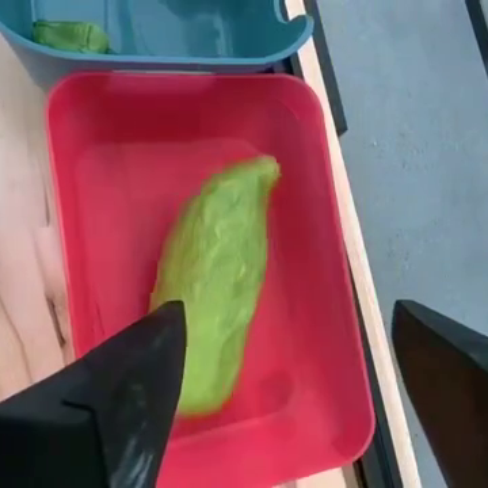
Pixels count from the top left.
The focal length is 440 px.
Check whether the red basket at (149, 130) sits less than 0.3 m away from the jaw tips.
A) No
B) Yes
B
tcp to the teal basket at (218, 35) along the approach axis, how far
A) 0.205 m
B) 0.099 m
A
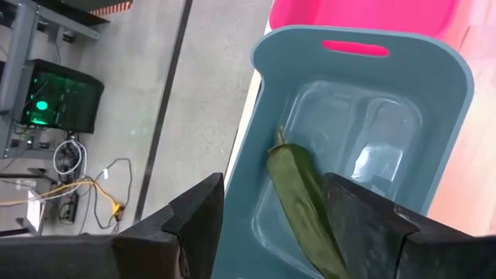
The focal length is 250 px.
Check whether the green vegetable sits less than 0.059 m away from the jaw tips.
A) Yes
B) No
B
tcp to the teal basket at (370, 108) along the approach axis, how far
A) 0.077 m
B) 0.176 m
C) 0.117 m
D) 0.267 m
C
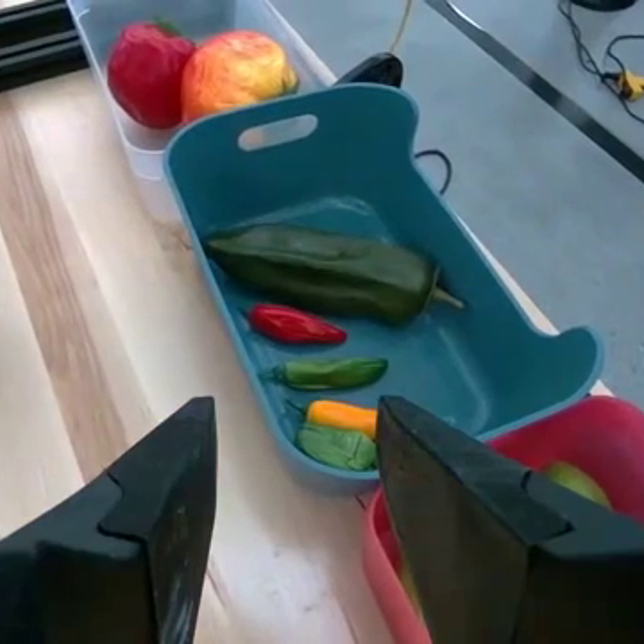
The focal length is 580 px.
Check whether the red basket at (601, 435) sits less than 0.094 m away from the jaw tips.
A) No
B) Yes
A
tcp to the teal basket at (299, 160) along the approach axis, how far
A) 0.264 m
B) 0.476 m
A
